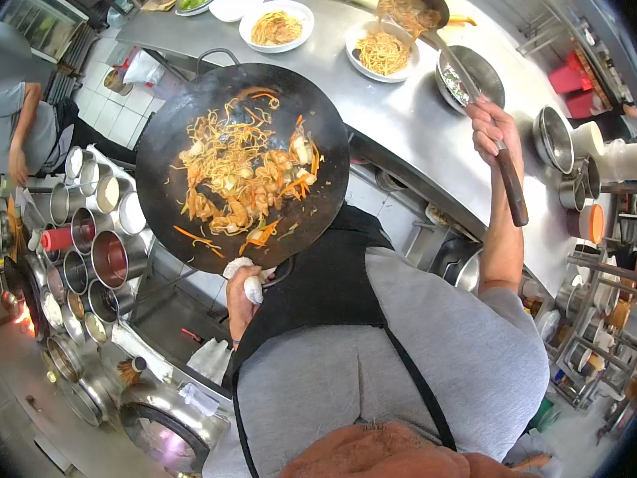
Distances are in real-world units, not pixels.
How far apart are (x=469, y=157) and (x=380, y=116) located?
0.271 metres

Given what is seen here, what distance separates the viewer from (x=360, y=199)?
1.392 meters

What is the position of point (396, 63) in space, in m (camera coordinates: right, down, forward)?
(0.207, -0.444, 0.485)

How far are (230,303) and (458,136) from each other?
2.211 ft

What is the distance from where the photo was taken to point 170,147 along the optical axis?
44.4cm

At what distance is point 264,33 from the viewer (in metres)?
0.461

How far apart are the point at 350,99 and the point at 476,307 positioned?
528mm

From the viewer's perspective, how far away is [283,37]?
1.520ft

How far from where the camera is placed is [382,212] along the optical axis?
1.394m

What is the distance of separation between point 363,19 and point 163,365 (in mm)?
1201

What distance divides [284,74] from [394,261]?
0.432 metres

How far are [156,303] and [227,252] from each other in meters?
0.836

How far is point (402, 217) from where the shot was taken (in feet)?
4.579

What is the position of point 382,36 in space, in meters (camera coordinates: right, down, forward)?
(0.178, -0.526, 0.466)

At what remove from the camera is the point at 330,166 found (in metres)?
0.471

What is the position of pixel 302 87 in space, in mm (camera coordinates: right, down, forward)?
(-31, -319, 447)

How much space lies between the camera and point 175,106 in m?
0.416

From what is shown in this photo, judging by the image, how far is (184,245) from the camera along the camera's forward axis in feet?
1.424
